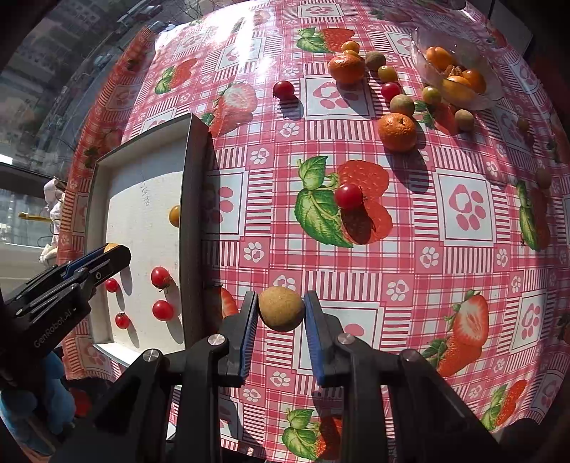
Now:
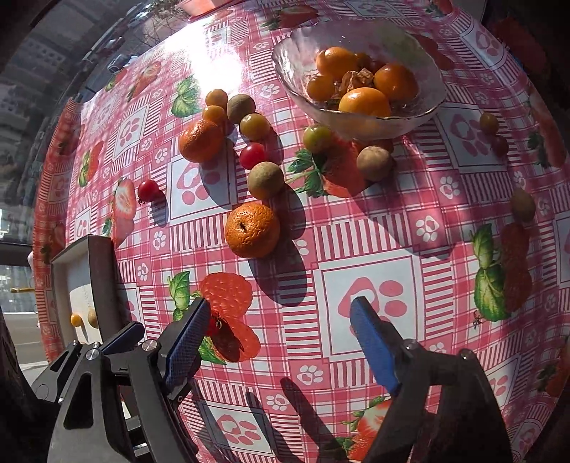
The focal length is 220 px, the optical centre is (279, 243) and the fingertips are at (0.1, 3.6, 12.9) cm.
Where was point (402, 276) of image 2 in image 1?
[482, 191]
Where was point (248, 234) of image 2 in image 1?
[406, 127]
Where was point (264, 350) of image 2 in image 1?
[395, 230]
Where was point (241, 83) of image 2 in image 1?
[362, 46]
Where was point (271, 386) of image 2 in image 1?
[395, 269]
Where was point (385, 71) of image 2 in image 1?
[468, 72]
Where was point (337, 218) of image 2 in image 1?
[444, 144]
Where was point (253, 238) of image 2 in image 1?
[408, 131]
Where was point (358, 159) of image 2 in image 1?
[457, 113]
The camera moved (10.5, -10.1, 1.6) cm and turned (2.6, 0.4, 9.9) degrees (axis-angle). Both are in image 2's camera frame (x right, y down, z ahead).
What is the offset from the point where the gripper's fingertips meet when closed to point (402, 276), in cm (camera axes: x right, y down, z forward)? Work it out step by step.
Match in image 1: (482, 191)
Lens distortion: too large to triangulate
Depth: about 13.2 cm
Right of the camera: about 8.4 cm
Down from the camera: about 2.2 cm
From the fingertips = (right, down, depth) - fingertips = (8.4, 2.2, 13.2) - (0.1, 3.6, 12.9) = (8.3, -1.4, 0.3) cm
Would the fingertips close on that exact spot? no
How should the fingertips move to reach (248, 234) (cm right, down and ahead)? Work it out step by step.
Match in image 1: (406, 127)
Lens distortion: too large to triangulate
Depth: about 13.1 cm
Right of the camera = (x - centre x) * depth / focal length = (248 - 279) * 13.1 / 220 = -1.8 cm
Down from the camera = (y - centre y) * depth / focal length = (234 - 243) * 13.1 / 220 = -0.5 cm
From the fingertips = (right, down, depth) - fingertips = (-1.8, -0.5, 13.1) - (0.1, 3.6, 12.9) = (-1.9, -4.1, 0.2) cm
Would the fingertips close on that exact spot? no
